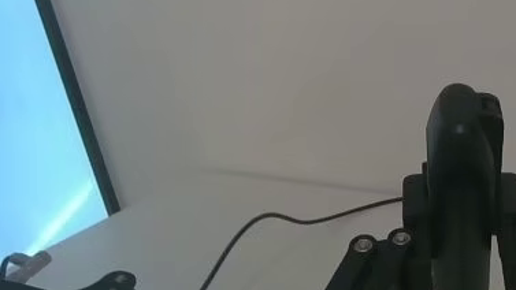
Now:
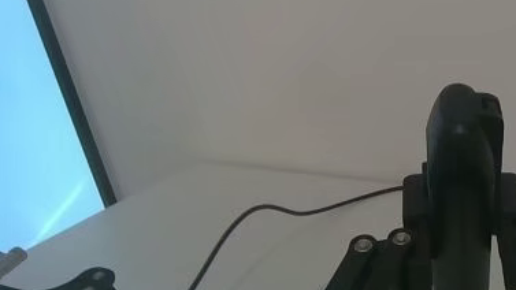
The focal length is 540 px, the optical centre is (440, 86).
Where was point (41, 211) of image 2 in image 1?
[44, 217]
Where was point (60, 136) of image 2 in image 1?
[66, 143]
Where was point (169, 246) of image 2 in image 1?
[175, 253]
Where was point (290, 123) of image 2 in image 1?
[295, 133]
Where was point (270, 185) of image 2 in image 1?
[274, 193]
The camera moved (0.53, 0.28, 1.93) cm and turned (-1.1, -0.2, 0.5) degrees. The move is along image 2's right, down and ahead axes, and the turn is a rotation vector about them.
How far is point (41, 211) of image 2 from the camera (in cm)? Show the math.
In image 1: (44, 217)
Lens distortion: too large to triangulate
Estimated depth ≈ 110.7 cm
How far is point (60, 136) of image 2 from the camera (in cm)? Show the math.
In image 1: (66, 143)
Lens distortion: too large to triangulate
Estimated depth ≈ 103.7 cm
